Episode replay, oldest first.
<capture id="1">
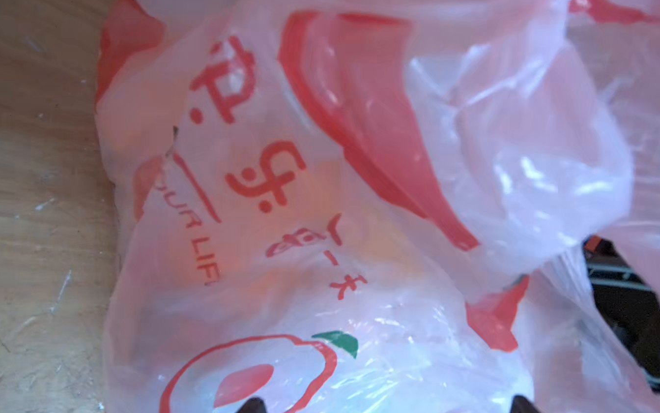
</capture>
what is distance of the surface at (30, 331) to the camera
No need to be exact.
195 millimetres

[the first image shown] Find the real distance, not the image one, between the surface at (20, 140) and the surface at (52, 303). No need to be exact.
79 millimetres

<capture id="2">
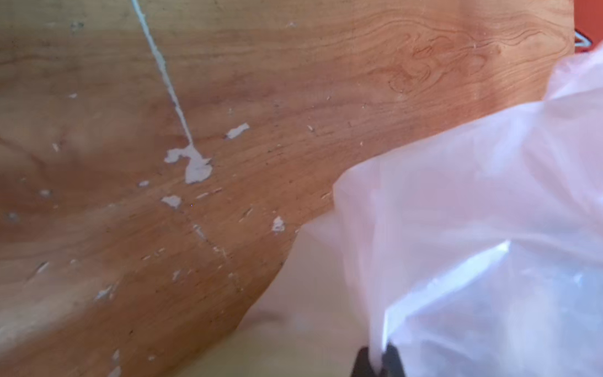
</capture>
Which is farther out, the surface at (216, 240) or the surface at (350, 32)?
The surface at (350, 32)

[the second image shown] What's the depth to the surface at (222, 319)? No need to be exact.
162 millimetres

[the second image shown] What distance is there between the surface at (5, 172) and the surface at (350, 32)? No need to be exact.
144 millimetres

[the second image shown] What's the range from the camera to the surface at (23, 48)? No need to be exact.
117 millimetres

